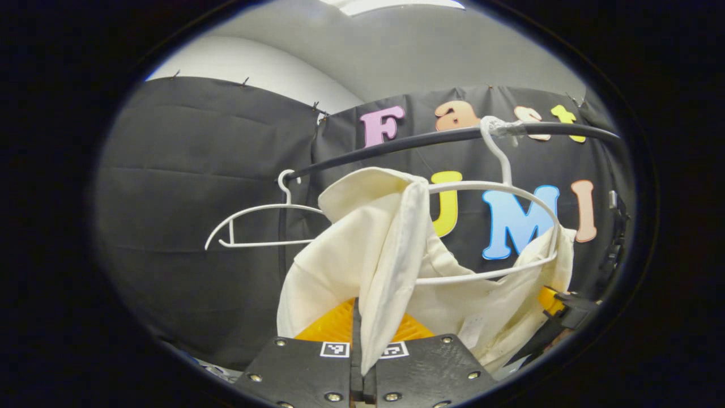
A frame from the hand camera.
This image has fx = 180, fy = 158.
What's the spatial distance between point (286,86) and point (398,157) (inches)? It's about 69.7 inches.
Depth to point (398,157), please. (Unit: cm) Looks like 90.2 centimetres.
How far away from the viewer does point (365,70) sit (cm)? I'd say 190.3 centimetres.
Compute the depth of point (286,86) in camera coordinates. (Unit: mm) Close to 1518 millimetres.
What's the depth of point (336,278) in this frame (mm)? I'd say 123 millimetres.
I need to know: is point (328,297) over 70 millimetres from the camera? Yes
